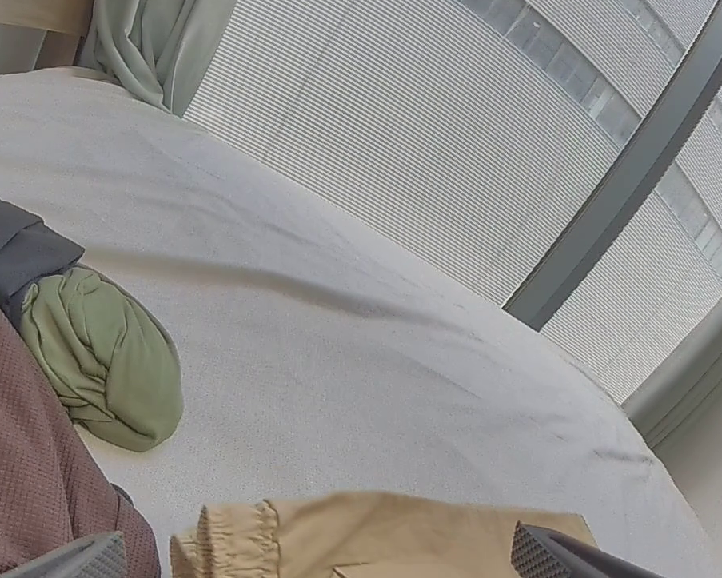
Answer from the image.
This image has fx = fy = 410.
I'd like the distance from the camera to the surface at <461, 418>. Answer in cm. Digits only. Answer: 49.4
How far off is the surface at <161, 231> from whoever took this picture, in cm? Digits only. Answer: 43.1
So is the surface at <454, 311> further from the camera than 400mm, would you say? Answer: yes
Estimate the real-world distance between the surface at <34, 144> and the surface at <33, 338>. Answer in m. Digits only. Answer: 0.387
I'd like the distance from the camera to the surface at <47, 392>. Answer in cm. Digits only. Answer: 17.7
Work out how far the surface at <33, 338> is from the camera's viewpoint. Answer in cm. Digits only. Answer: 18.8
